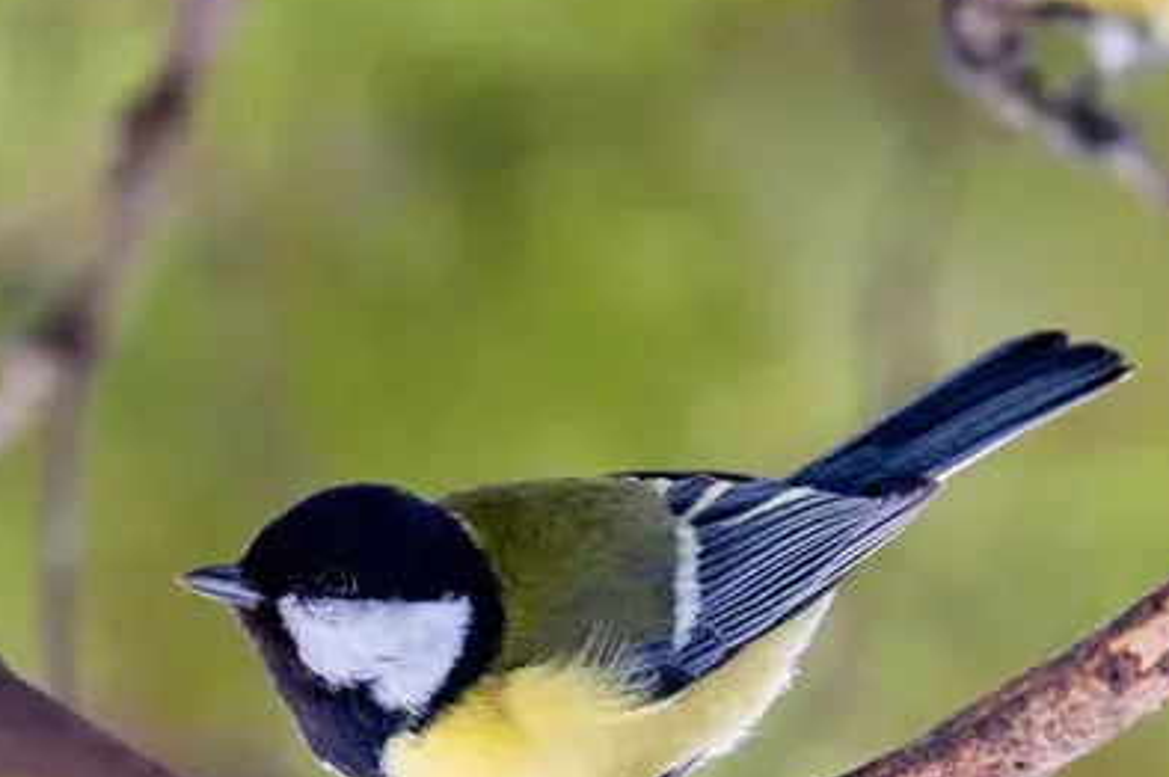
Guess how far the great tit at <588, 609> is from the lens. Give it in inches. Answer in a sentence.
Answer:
The depth of the great tit at <588, 609> is 15 in.
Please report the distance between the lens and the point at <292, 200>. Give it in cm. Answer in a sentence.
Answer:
The estimated depth of the point at <292, 200> from the camera is 54 cm.
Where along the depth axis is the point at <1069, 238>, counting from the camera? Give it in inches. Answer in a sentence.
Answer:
The range from the camera to the point at <1069, 238> is 20 in.
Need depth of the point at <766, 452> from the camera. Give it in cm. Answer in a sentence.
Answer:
The point at <766, 452> is at a depth of 50 cm.
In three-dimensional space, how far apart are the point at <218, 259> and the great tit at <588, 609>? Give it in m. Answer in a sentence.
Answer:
The point at <218, 259> and the great tit at <588, 609> are 0.17 m apart.
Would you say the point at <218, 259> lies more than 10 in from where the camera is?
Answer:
yes
